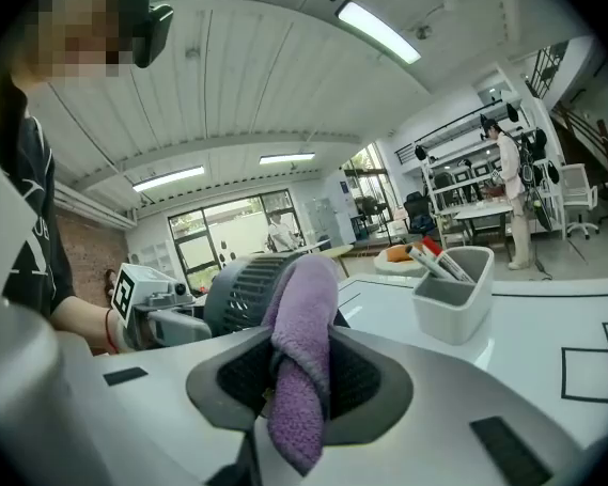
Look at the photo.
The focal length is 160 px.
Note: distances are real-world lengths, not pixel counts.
From the spot at (259, 350), how far is the spot at (211, 181)? Reply in plain English.
Answer:
I get 4.26 m.
Estimate how far from the lens the spot at (174, 216) is. Reply in plain English.
Answer:
Close to 3.55 m.
Give the 3D distance separating the spot at (167, 249) and the spot at (307, 369). Reply in plain English.
Answer:
Best guess: 4.22 m.
How much more distant from the viewpoint is the spot at (211, 181) than the spot at (259, 350)? Reply in plain English.
Answer:
Roughly 3.31 m.
What is the distance between the spot at (229, 255) and the spot at (174, 216), measured point to point? Reply in plain English.
Answer:
Roughly 1.84 m.
please estimate depth for the spot at (248, 347)
Reply in plain English.
Answer:
Somewhere near 0.08 m.
